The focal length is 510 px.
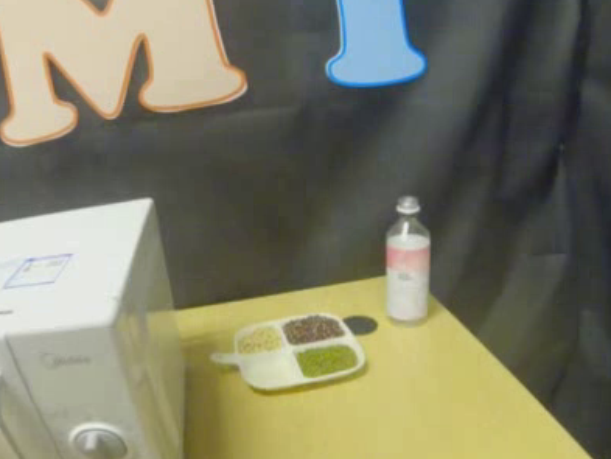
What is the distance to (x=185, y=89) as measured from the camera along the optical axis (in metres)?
0.68

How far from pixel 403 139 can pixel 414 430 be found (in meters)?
0.49

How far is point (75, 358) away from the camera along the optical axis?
0.29 meters

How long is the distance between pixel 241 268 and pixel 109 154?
11.48 inches

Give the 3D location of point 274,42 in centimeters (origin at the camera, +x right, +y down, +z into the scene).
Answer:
(-3.6, -31.2, 68.1)

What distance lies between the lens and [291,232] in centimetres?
78.9

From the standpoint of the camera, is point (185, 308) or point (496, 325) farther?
point (496, 325)

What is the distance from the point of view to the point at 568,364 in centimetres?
86.9

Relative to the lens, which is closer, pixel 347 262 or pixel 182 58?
pixel 182 58

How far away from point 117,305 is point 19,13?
579 millimetres

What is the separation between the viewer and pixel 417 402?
52.4cm

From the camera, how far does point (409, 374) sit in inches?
22.70

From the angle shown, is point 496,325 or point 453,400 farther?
point 496,325

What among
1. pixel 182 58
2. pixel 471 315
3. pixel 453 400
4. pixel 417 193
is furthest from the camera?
pixel 471 315

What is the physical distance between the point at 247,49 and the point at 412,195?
1.189 feet

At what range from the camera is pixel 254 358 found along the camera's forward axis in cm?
62.3

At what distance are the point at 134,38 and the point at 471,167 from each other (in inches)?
22.52

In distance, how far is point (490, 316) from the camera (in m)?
0.91

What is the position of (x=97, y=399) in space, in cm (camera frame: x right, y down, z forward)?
(-14.3, 13.3, 30.4)

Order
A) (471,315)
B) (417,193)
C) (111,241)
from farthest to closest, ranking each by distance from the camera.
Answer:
(471,315)
(417,193)
(111,241)

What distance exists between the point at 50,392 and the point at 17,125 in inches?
20.44

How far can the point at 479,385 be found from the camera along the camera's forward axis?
541 mm

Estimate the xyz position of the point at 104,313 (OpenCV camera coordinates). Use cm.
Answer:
(-12.8, 6.0, 29.4)
